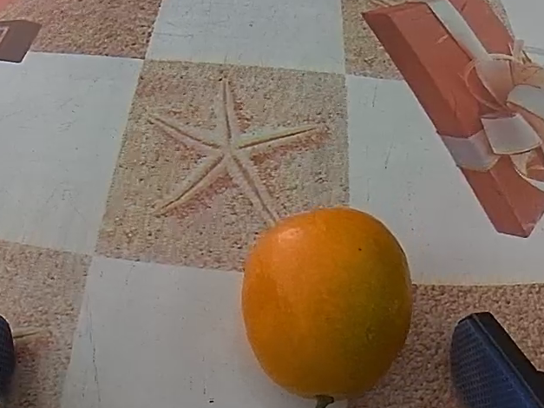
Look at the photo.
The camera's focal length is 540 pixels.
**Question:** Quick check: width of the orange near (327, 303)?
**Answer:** 3.3 cm

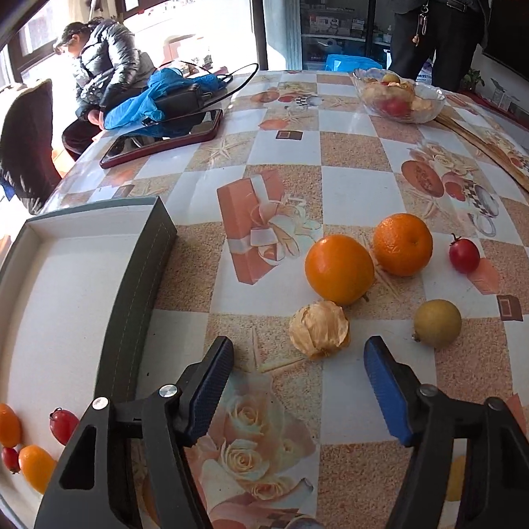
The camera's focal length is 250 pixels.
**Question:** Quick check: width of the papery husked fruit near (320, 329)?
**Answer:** 2.7 cm

